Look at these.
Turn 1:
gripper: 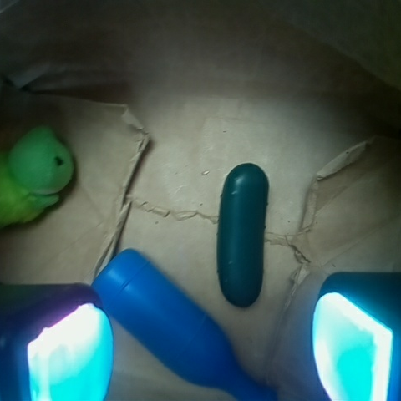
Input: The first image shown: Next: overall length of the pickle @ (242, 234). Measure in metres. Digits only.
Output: 0.072
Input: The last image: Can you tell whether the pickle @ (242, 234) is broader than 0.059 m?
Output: Nope
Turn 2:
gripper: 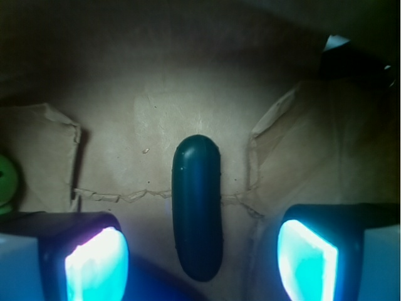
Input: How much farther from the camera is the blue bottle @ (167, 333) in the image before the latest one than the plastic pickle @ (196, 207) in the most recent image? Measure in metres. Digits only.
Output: 0.029
